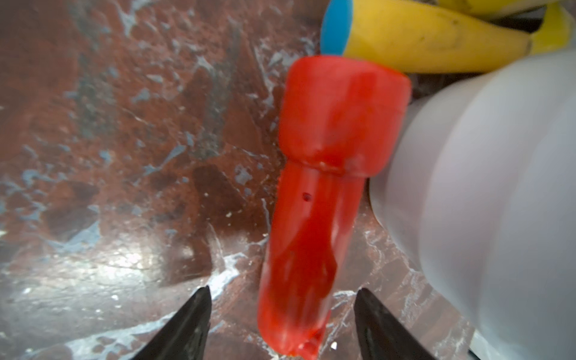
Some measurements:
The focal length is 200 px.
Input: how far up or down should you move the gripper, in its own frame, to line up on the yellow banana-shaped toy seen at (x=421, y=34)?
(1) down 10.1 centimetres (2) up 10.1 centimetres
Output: (2)
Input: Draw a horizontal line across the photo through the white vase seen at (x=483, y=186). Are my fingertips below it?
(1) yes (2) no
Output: (1)
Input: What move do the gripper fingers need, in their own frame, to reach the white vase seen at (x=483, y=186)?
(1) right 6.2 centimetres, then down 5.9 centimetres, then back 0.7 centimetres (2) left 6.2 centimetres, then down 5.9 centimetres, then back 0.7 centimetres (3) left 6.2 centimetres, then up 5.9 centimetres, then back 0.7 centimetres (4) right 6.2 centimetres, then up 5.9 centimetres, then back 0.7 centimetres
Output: (4)
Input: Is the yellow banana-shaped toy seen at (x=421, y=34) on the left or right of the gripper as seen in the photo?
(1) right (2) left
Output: (1)
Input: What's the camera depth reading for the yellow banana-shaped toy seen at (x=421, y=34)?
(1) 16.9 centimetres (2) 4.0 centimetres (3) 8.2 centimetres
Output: (3)
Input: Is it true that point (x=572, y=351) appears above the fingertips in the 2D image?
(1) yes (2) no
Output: (2)
